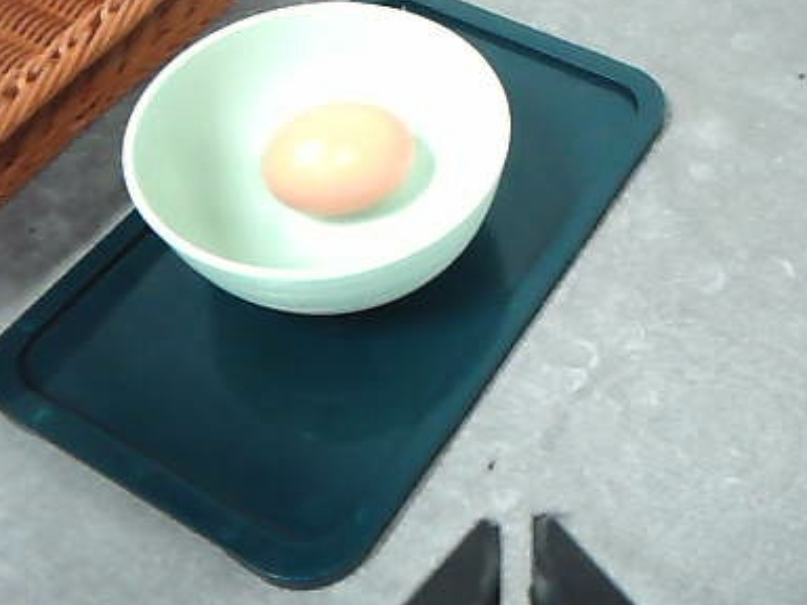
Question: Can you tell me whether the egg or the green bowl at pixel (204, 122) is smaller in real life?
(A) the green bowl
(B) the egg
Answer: B

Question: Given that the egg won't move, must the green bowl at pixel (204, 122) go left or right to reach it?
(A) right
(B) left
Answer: A

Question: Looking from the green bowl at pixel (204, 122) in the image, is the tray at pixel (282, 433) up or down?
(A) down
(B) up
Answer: A

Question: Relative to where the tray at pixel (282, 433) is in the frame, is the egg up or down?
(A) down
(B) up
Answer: B

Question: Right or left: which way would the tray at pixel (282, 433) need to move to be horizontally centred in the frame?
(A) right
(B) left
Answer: A

